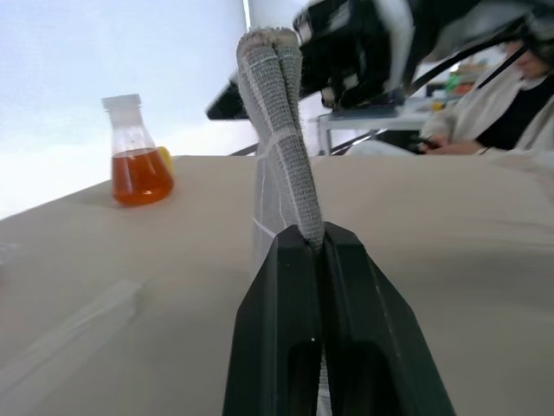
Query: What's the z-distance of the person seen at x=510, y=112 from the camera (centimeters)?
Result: Approx. 97.2 cm
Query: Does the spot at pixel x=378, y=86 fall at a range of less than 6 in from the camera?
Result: Nope
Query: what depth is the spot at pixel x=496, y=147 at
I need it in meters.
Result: Approx. 1.004 m
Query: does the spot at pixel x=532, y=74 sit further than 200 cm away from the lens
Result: Nope
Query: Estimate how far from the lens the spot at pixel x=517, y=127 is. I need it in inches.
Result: Approx. 37.8 in
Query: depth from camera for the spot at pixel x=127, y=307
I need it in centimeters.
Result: Approx. 28.4 cm
